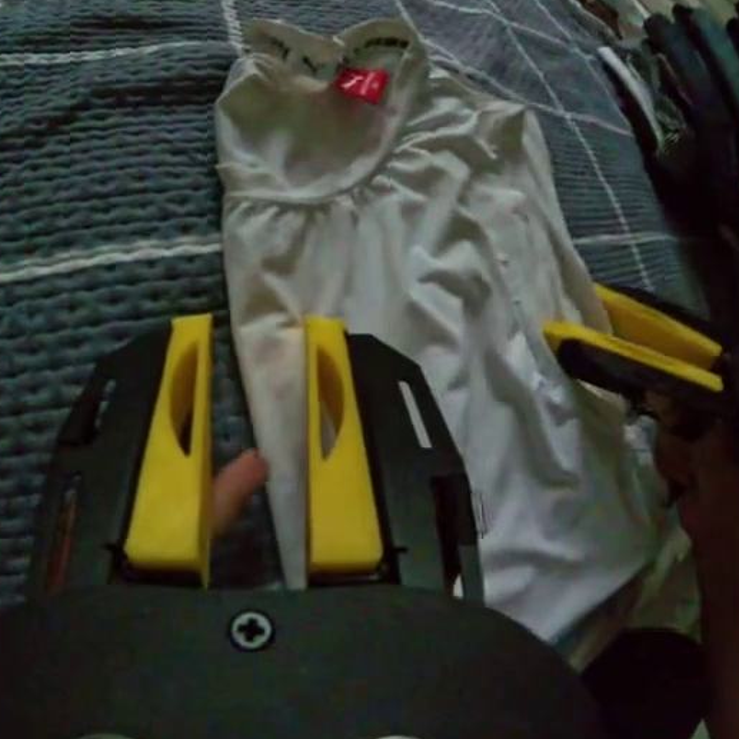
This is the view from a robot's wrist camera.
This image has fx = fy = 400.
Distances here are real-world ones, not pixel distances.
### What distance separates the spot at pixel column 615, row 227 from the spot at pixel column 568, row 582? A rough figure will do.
Approx. 377 millimetres

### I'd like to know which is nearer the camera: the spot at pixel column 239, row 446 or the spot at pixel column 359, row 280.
The spot at pixel column 239, row 446

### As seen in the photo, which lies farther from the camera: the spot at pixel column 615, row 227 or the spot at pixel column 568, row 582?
The spot at pixel column 615, row 227

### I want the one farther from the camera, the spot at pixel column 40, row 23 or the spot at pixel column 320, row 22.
The spot at pixel column 320, row 22

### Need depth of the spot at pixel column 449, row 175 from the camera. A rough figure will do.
Approx. 273 millimetres

